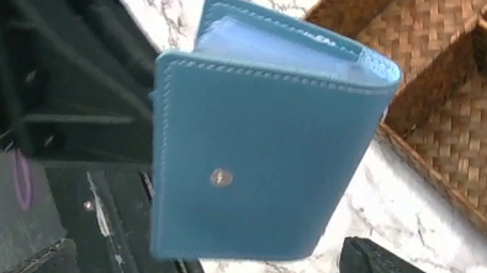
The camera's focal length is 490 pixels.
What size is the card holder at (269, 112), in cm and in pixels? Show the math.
True span: about 10.2 cm
Edges: (196, 258), (300, 21)
Span in pixels = sqrt((300 - 196)^2 + (258 - 21)^2) = 259 px
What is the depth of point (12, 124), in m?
0.205
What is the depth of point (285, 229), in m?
0.199
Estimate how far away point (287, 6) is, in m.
0.503
